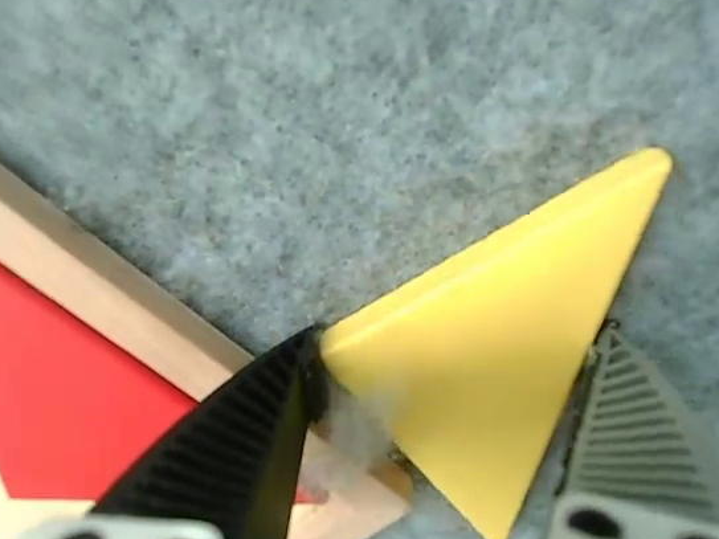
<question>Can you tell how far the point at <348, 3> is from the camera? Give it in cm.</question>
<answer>8.6 centimeters</answer>
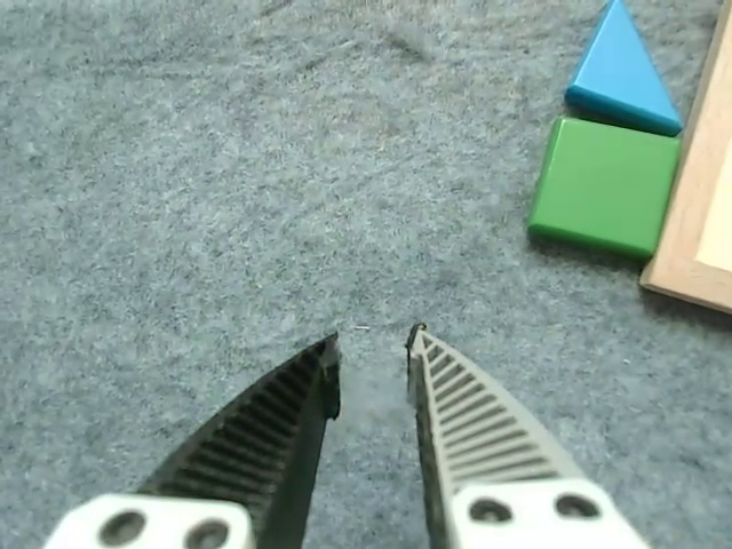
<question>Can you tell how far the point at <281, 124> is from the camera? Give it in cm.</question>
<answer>17.7 centimeters</answer>
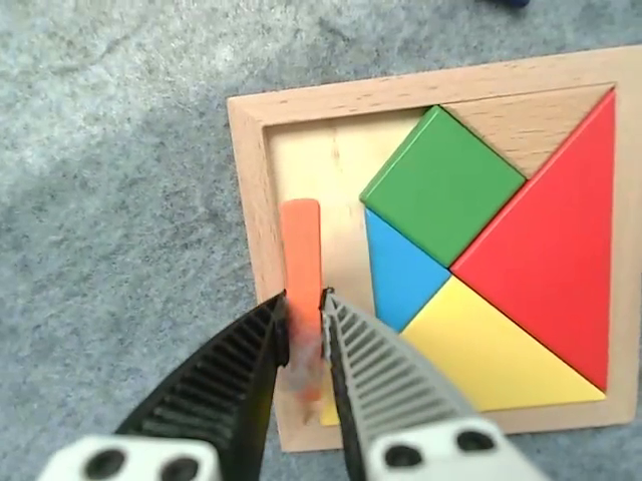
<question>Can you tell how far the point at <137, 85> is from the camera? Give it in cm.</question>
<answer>14.1 centimeters</answer>
